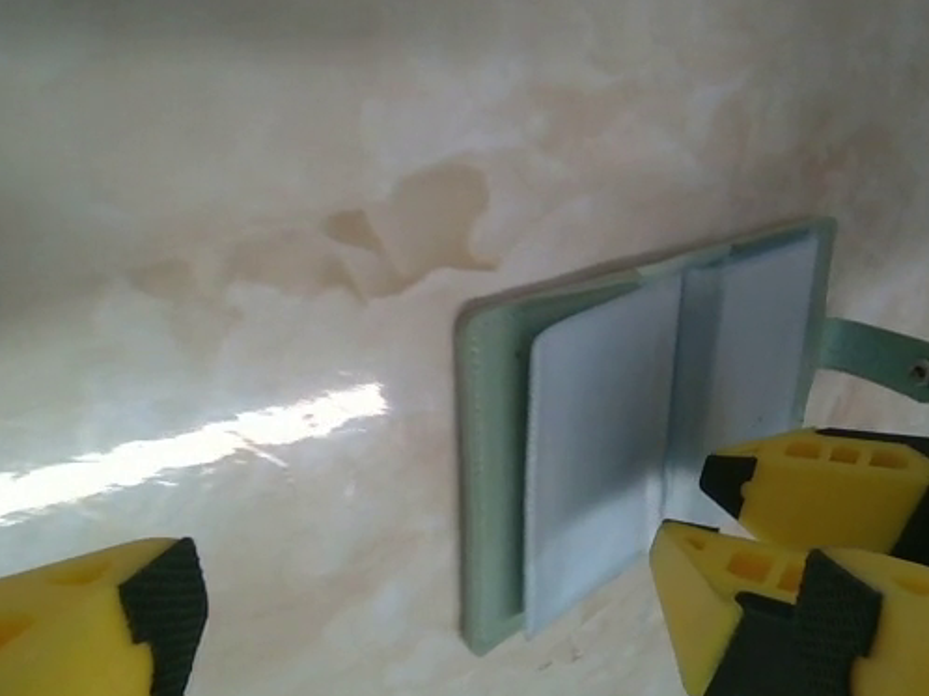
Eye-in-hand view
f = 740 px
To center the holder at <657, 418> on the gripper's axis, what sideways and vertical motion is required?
0.05 m right, then 0.05 m down.
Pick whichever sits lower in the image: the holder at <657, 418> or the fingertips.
The fingertips.
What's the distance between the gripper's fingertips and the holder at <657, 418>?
About 0.14 m.
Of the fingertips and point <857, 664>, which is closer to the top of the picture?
The fingertips.
